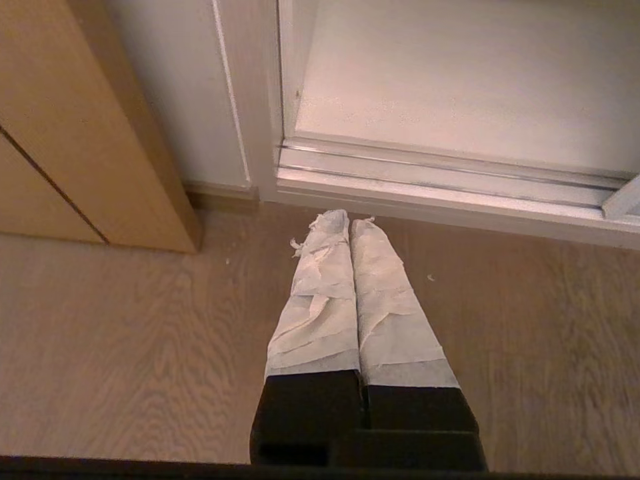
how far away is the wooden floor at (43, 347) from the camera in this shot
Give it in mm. 675mm from the camera.
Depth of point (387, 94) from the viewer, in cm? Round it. I'd estimate 83cm.
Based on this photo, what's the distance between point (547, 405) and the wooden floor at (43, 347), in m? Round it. Somewhere around 0.80m.
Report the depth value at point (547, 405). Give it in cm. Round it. Roughly 68cm from the viewpoint.
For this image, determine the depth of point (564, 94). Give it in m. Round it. Point (564, 94) sits about 0.85m away.
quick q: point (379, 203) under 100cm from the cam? Yes
